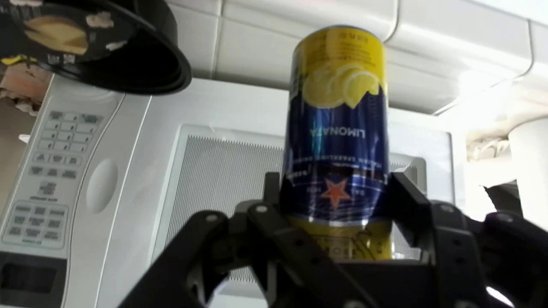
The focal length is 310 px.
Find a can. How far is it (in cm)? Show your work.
Location: (338, 128)
Edge pixels: (284, 145), (388, 141)
Apparent size = sqrt((388 - 284)^2 + (145 - 141)^2) = 104 px
Physical size: about 5.1 cm
Depth = focal length * physical size / apparent size = 310 * 5.1 / 104 = 15.2 cm
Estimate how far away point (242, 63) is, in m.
0.503
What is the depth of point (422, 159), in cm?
45.7
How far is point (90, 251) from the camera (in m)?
0.329
